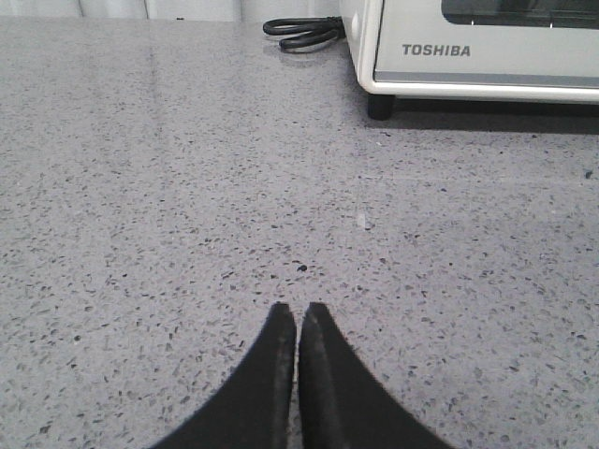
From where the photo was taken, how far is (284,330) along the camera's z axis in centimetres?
9.5

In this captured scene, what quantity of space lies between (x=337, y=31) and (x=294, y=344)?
0.440 meters

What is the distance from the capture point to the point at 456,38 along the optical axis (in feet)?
0.890

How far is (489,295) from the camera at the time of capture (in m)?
0.186

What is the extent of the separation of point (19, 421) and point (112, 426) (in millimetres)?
29

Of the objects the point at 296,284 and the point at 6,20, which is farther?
the point at 6,20

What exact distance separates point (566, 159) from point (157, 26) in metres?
0.425

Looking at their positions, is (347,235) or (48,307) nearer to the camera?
(48,307)

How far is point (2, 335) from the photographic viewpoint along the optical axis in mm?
166

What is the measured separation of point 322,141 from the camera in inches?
11.57

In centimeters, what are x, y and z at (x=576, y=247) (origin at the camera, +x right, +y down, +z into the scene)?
(12.5, 1.9, 21.1)

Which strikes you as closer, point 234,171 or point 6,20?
point 234,171

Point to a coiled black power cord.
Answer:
(301, 32)

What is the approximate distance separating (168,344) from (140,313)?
1.9cm

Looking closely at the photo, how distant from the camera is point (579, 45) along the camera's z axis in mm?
266

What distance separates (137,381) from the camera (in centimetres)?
15.2

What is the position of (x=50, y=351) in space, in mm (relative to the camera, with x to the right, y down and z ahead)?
(-87, 50, 161)

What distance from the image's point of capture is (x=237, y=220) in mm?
225
